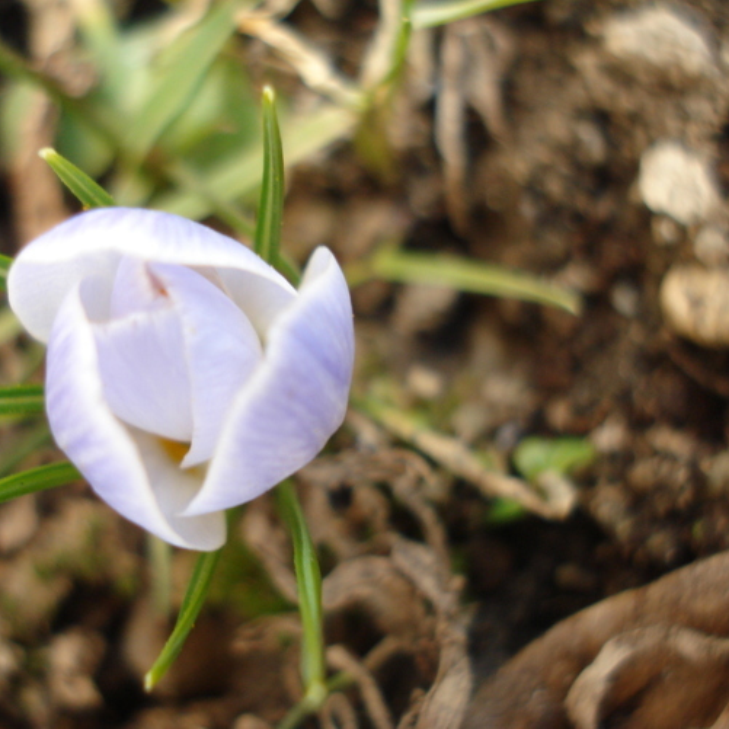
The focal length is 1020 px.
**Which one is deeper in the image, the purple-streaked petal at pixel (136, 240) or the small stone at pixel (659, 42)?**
small stone

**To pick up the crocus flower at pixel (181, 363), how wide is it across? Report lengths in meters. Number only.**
0.031

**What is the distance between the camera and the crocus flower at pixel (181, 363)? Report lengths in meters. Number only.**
0.089

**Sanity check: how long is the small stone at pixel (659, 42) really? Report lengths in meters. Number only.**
0.014

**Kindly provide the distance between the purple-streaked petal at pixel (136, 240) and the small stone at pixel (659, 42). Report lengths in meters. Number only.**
0.075

